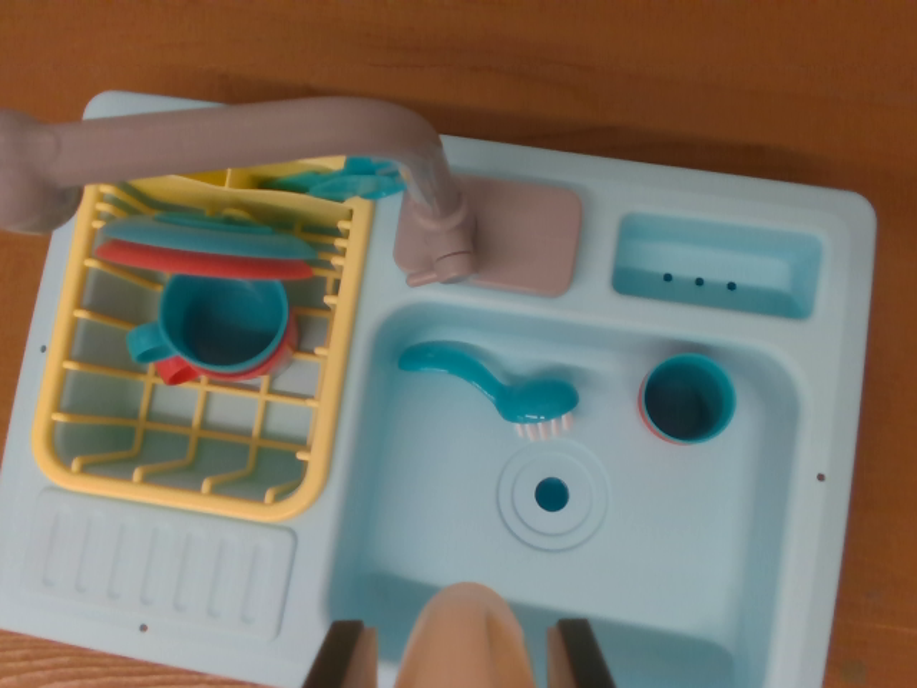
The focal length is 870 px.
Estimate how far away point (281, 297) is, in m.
0.42
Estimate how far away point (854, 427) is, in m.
0.40
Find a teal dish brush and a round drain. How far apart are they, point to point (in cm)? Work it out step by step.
Teal dish brush: pixel (539, 404), depth ≈ 43.8 cm
Round drain: pixel (552, 493), depth ≈ 46.5 cm
Gap in the image plane ≈ 5.0 cm
Depth gap = 46.5 − 43.8 = 2.7 cm
Straight-line distance = √(gap in the image plane² + depth gap²) = √(5.0² + 2.7²) = 5.7 cm
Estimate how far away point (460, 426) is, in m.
0.47
